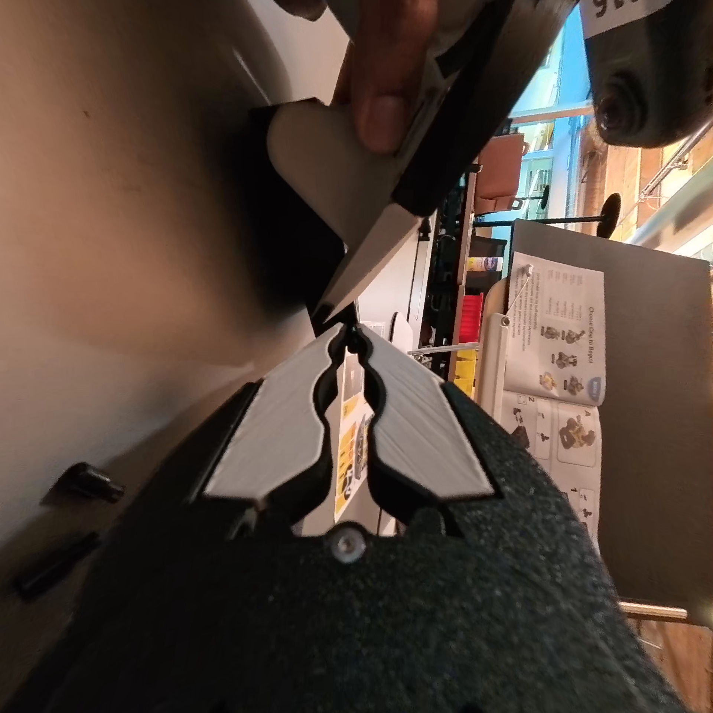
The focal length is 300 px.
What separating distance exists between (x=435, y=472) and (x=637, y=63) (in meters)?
0.167

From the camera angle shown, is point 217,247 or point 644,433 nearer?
point 217,247

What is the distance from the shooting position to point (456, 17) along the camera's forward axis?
90 mm

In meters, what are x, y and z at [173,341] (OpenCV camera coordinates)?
(-0.066, -0.005, 0.108)

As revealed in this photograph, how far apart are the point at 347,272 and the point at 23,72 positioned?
3.70 inches

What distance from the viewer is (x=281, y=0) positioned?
0.105 metres

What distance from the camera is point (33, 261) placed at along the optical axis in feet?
0.233

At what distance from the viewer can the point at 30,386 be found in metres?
0.073

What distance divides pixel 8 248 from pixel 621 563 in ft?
1.758

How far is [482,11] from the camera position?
0.087 meters

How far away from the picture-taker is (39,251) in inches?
2.83

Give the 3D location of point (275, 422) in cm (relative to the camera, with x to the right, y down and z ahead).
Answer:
(-2.2, 1.8, 8.2)

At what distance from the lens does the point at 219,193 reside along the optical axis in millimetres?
119

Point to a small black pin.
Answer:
(352, 339)

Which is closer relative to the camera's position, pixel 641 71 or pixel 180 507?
pixel 180 507

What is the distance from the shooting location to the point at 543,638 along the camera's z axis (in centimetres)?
4.2

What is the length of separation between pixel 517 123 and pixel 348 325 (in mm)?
6647

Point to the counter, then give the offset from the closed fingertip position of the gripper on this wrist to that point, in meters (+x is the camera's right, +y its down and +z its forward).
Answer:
(96, 231), offset (-0.071, -0.020, -0.071)

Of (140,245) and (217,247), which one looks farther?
(217,247)
